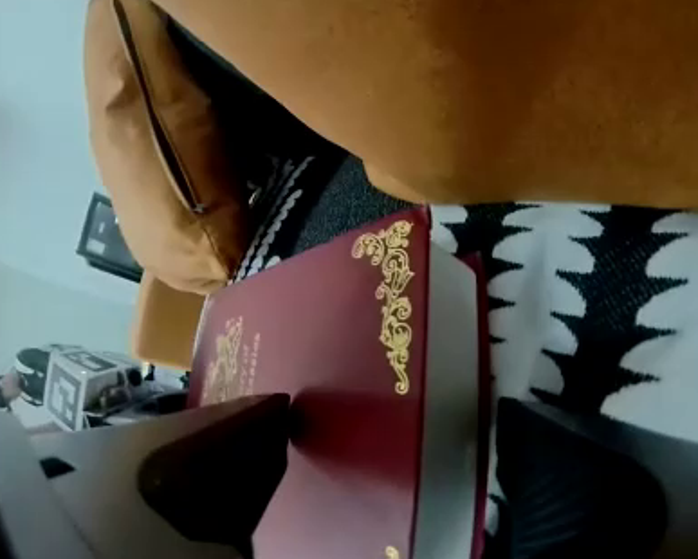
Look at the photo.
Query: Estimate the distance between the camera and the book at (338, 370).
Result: around 0.090 meters
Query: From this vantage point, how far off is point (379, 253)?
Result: around 0.092 meters
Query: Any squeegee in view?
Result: no
